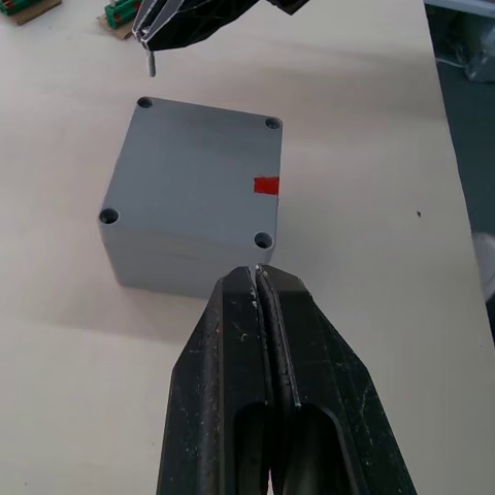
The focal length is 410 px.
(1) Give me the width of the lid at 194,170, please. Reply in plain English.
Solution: The physical width of the lid at 194,170 comes out to 6.7 centimetres.
